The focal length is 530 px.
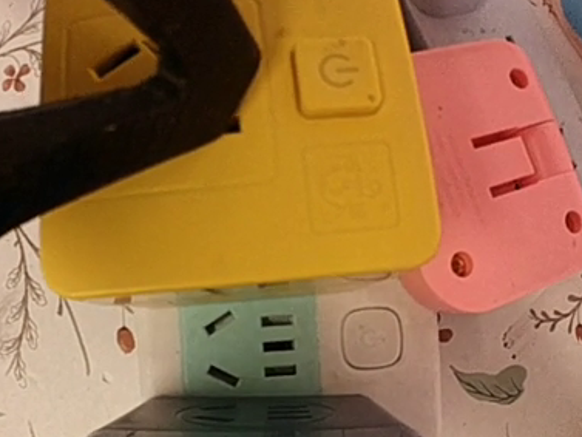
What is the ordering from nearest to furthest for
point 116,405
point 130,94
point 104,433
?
1. point 130,94
2. point 104,433
3. point 116,405

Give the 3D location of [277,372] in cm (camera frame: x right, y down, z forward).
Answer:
(-0.3, 3.8, 12.6)

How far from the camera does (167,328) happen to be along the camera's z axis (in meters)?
0.13

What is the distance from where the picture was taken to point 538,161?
0.417 feet

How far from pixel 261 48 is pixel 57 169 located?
39 millimetres

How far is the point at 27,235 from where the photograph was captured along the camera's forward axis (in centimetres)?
15.8

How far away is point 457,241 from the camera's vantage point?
0.12m

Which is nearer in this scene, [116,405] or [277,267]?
[277,267]

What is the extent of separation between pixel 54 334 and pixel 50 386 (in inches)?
0.68

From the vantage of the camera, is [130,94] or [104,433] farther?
[104,433]

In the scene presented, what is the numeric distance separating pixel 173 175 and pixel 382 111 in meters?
0.03

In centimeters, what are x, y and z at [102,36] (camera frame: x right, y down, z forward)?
(-2.9, -3.0, 7.7)

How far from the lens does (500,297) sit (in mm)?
117

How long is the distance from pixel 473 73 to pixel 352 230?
0.252 ft

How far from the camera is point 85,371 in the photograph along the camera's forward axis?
0.496ft

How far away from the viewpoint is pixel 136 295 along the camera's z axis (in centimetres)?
7.4

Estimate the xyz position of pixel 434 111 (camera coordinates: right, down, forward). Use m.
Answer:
(0.035, -0.026, 0.123)

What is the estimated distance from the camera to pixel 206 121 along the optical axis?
6.9cm

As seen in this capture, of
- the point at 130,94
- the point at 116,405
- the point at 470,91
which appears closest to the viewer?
the point at 130,94

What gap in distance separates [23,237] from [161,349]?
0.228ft

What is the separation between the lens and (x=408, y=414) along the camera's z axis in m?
0.13

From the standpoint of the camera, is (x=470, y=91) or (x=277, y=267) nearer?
(x=277, y=267)

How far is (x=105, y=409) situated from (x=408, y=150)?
0.13 meters
